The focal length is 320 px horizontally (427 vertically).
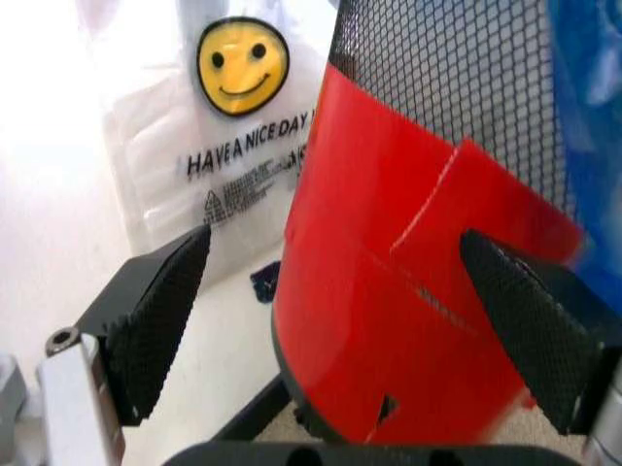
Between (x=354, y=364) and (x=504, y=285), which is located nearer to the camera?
(x=504, y=285)

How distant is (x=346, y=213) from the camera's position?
0.533 feet

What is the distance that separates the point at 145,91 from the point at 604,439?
37.3 cm

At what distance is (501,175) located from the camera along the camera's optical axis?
0.401ft

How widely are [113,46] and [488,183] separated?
33.5 centimetres

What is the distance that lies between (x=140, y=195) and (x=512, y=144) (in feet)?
1.114

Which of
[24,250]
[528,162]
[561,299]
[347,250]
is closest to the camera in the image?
[561,299]

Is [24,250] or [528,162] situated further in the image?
[24,250]

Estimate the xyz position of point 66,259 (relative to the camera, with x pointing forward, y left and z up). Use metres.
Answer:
(0.310, 0.243, -0.018)

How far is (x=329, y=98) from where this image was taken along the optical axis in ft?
0.551

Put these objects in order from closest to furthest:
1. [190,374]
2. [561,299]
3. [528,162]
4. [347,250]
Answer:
[561,299] < [528,162] < [347,250] < [190,374]

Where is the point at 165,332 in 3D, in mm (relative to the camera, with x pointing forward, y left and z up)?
(91, 42, -21)

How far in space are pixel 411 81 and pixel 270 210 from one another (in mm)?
327

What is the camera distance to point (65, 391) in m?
0.062

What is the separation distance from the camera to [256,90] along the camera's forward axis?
40.2cm

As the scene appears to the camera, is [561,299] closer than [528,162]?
Yes

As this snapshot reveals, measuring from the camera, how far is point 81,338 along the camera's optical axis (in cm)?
7.2

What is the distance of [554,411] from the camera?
8.0 cm

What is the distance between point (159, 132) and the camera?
33.5cm

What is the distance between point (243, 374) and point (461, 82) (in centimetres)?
43.2

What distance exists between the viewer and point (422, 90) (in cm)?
13.8

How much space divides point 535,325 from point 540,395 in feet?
0.046

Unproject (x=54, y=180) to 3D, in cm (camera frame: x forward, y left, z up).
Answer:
(29.4, 24.2, 3.9)
